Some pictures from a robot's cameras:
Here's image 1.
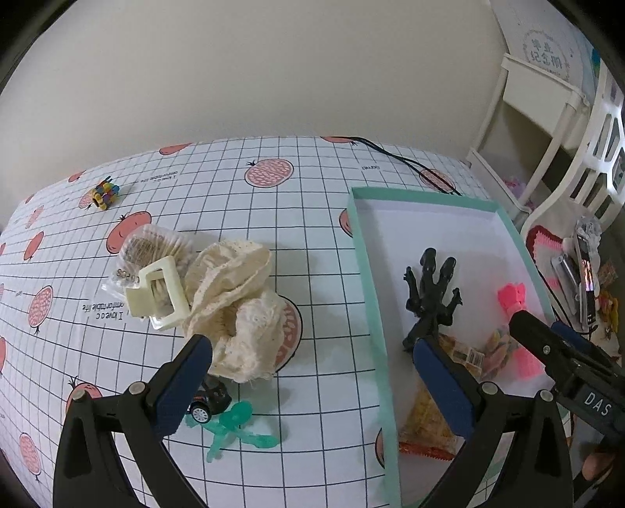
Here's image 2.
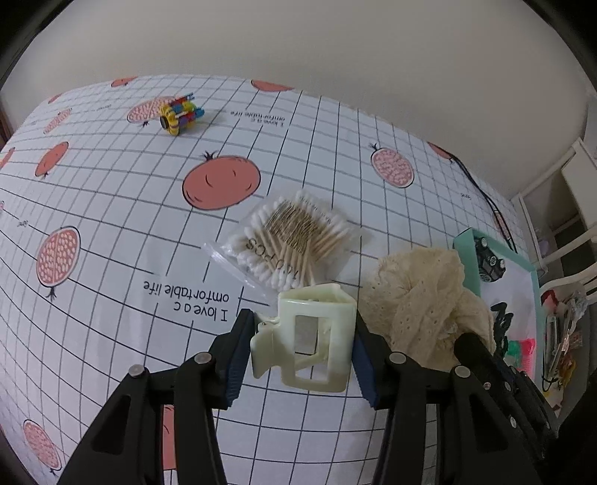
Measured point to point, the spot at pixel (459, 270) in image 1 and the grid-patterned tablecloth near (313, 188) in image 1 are 195 mm apart.
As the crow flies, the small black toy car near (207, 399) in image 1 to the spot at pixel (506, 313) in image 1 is 287 mm.
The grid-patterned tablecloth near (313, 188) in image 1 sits 283 mm from the camera.
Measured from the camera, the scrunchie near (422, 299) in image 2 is 122 mm away.
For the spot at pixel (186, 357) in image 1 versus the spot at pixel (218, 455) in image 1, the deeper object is the spot at pixel (218, 455) in image 1.
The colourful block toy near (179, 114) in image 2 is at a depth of 177 mm.
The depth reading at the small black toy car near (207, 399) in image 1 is 124 mm.
